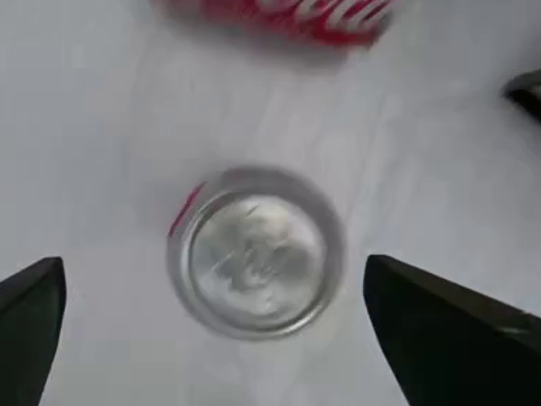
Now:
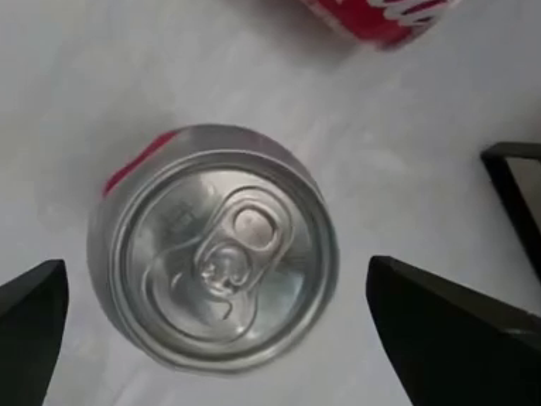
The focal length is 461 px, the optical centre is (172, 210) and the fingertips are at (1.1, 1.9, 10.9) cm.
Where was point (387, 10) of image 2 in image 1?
[348, 26]
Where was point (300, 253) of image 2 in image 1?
[308, 240]
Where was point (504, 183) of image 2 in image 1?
[539, 110]
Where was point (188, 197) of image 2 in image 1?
[218, 227]
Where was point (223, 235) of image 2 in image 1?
[249, 244]
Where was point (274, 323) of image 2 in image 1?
[308, 293]
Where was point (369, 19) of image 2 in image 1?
[338, 37]
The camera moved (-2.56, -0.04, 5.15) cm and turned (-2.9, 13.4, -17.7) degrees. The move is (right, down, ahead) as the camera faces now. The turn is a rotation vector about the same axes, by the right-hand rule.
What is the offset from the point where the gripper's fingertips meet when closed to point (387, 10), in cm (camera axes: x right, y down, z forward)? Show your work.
Same point in image 1: (348, 26)
Lens distortion: small
With the camera's turn undone = (348, 26) rotated by (2.9, -13.4, 17.7) degrees = (284, 56)
Parallax in x = 284 - 387 = -103 px
Pixels from centre = 284 - 172 = 112 px
Depth = (focal length * move right - pixels from centre * move ahead) / parallax = (461 * (-2.56) - 112 * 5.15) / (-103) = (-1180.16 - 576.8) / (-103) = -1756.96 / (-103) = 17.1 cm
Right of the camera = (x - centre x) * depth / focal length = (387 - 172) * 17.1 / 461 = 8.0 cm
Down from the camera = (y - centre y) * depth / focal length = (10 - 210) * 17.1 / 461 = -7.4 cm
From the fingertips = (right, down, depth) - fingertips = (8.0, -7.4, 17.1) - (1.1, 1.9, 10.9) = (6.9, -9.3, 6.2) cm
Would closing now pinch that exact spot? no
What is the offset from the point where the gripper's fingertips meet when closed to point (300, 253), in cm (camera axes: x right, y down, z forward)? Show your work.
Same point in image 1: (308, 240)
Lens distortion: small
With the camera's turn undone = (308, 240) rotated by (2.9, -13.4, 17.7) degrees = (187, 238)
Parallax in x = 187 - 300 = -113 px
Pixels from centre = 187 - 172 = 15 px
Depth = (focal length * move right - pixels from centre * move ahead) / parallax = (461 * (-2.56) - 15 * 5.15) / (-113) = (-1180.16 - 77.25) / (-113) = -1257.41 / (-113) = 11.1 cm
Right of the camera = (x - centre x) * depth / focal length = (300 - 172) * 11.1 / 461 = 3.1 cm
Down from the camera = (y - centre y) * depth / focal length = (253 - 210) * 11.1 / 461 = 1.0 cm
From the fingertips = (right, down, depth) - fingertips = (3.1, 1.0, 11.1) - (1.1, 1.9, 10.9) = (2.0, -0.9, 0.2) cm
Would closing now pinch that exact spot? maybe
